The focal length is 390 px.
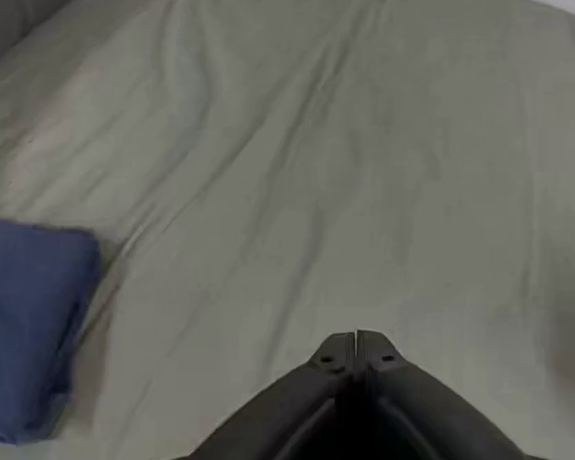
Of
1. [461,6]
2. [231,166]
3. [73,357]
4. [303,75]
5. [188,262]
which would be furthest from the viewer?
[461,6]

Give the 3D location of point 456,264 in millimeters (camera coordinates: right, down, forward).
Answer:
(152, 34, 336)

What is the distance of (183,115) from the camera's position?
44.0 cm

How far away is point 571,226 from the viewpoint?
36.0cm

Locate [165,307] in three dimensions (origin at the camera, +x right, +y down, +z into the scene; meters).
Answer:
(-0.098, 0.063, 0.308)

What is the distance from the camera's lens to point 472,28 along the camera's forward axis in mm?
631

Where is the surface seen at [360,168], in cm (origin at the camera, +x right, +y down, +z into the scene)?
(7.5, -6.3, 39.9)

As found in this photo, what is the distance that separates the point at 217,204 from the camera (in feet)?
1.21

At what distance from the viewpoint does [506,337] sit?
294 millimetres

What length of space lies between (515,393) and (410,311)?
0.11 meters

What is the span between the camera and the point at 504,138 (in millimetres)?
441

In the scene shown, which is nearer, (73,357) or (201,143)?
(73,357)

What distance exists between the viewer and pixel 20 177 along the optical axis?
1.238ft

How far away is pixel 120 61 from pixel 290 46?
25.3 cm

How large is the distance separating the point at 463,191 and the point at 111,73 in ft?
1.57

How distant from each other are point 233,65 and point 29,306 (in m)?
0.39

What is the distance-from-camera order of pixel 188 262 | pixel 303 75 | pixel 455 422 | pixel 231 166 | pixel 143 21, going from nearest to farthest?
1. pixel 455 422
2. pixel 188 262
3. pixel 231 166
4. pixel 303 75
5. pixel 143 21

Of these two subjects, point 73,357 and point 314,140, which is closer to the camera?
point 73,357

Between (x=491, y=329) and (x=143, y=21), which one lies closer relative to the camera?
(x=491, y=329)

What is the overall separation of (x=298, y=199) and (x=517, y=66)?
1.613 feet

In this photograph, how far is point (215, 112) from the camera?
44.4 cm

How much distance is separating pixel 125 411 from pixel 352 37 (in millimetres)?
577

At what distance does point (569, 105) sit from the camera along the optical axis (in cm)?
50.0
